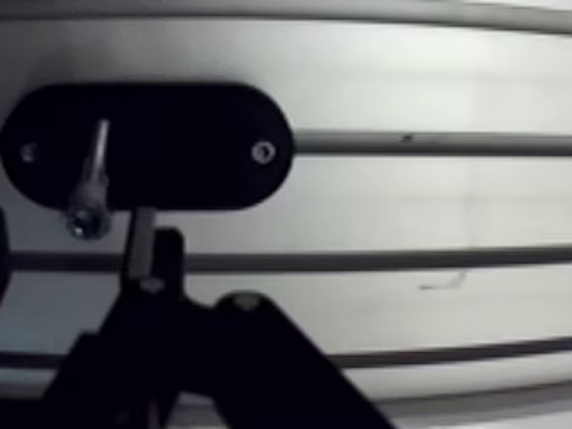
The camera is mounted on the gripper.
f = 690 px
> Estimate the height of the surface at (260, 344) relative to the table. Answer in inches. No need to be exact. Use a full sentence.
Relative to the table, the height of the surface at (260, 344) is 5 inches.
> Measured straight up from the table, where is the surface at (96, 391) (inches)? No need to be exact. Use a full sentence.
The surface at (96, 391) is 6 inches above the table.
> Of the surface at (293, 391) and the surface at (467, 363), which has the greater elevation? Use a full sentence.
The one that's higher is the surface at (293, 391).
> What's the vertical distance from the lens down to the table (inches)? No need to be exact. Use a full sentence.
The camera is 9 inches above the table.
